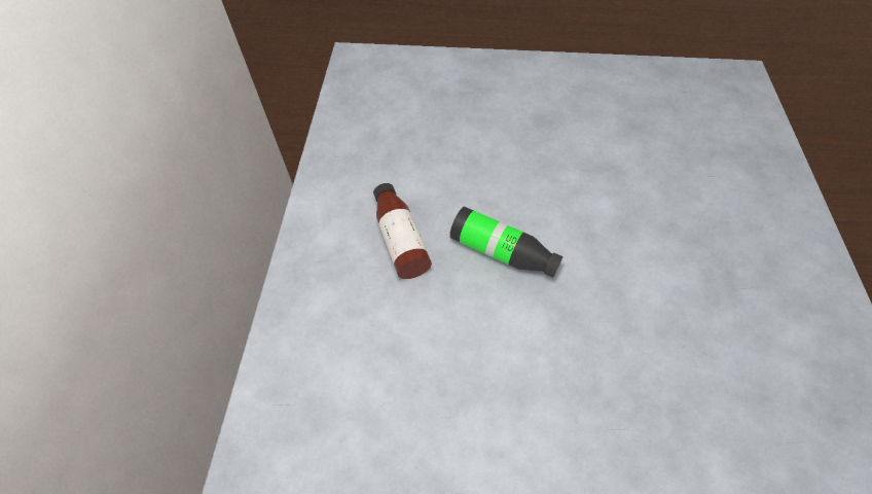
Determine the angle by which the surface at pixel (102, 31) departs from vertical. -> roughly 0 deg
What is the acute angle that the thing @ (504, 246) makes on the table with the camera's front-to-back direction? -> roughly 61 deg
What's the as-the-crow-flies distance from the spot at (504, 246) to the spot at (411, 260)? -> roughly 11.9cm
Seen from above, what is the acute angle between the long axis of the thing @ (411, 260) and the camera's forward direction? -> roughly 20 deg
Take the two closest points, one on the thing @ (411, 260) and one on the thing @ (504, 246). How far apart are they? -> roughly 3.7cm
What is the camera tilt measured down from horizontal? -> roughly 58 deg
